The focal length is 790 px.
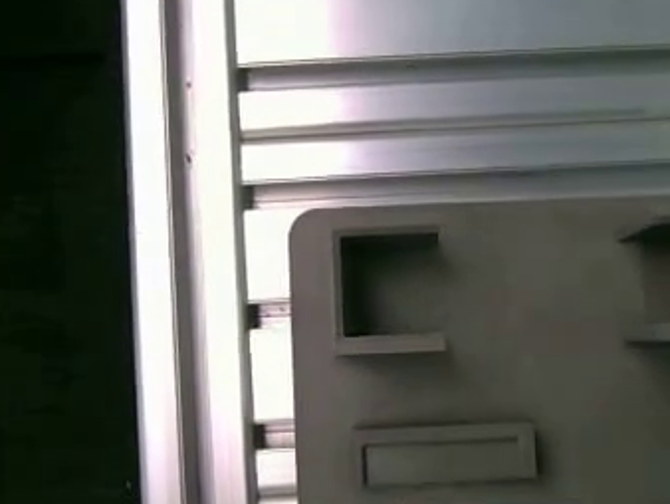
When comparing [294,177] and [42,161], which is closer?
[294,177]

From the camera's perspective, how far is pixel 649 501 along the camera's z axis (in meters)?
0.242

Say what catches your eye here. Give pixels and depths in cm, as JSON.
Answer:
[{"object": "grey tray", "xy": [621, 389], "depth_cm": 24.6}]

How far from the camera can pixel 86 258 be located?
1.137 m

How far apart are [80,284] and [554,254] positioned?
38.52 inches

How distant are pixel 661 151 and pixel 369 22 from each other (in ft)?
0.357

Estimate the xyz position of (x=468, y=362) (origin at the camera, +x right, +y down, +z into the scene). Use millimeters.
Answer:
(44, 36, 252)

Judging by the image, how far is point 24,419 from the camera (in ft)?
3.676

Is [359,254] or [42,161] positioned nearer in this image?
[359,254]

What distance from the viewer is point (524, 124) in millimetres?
265

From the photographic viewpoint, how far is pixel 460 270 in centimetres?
25.6

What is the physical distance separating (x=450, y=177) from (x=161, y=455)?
5.25 inches

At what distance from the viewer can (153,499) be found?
261 millimetres

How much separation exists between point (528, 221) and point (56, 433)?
1002 millimetres

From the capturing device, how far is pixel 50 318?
1.133m

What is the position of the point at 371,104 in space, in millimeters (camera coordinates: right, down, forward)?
(13, -50, 271)

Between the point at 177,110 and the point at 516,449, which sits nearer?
the point at 516,449

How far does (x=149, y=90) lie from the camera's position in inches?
10.83
